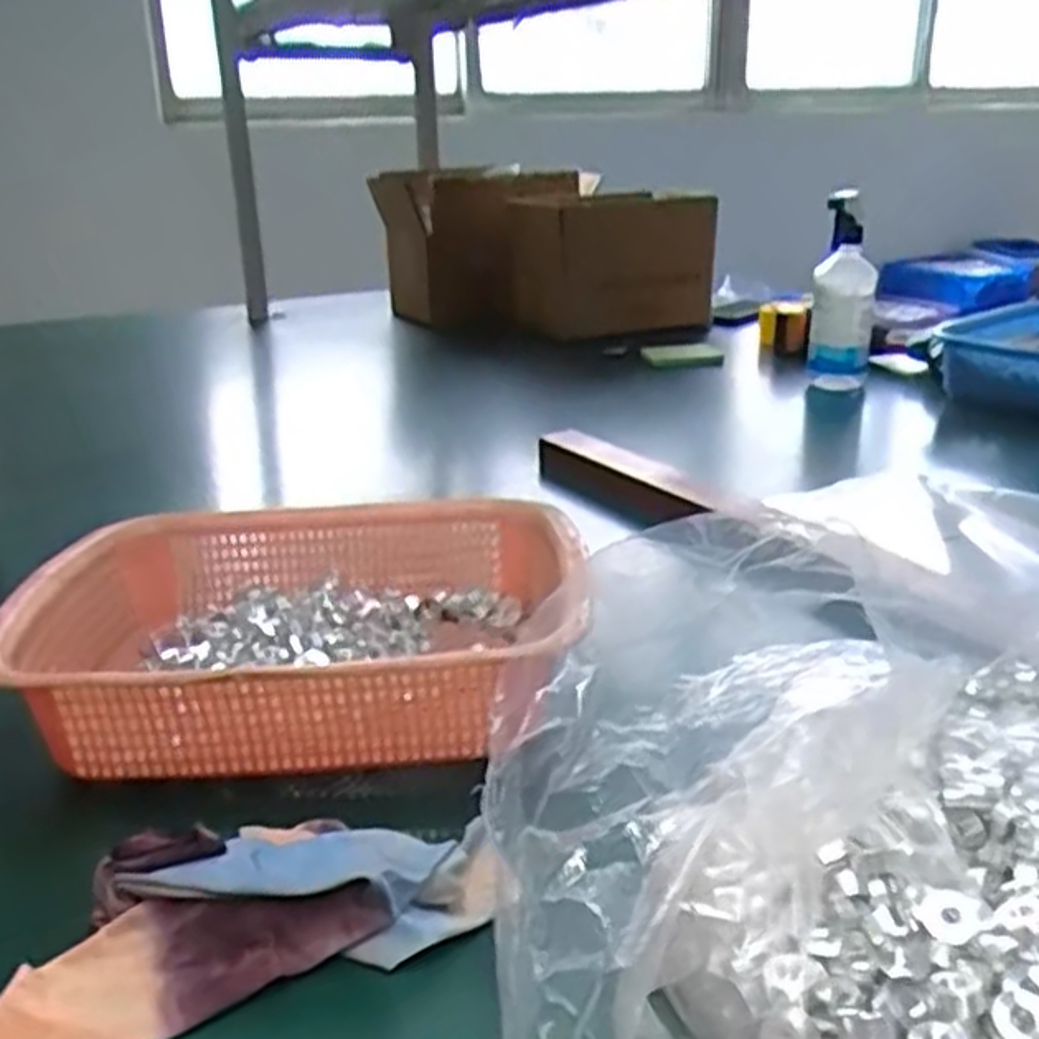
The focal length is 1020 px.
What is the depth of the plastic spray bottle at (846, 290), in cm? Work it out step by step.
Endpoints: (854, 188), (831, 392)
Actual size: about 22.6 cm
Apparent size = sqrt((854 - 831)^2 + (392 - 188)^2) = 205 px
Depth = focal length * actual size / apparent size = 1020 * 22.6 / 205 = 112.4 cm
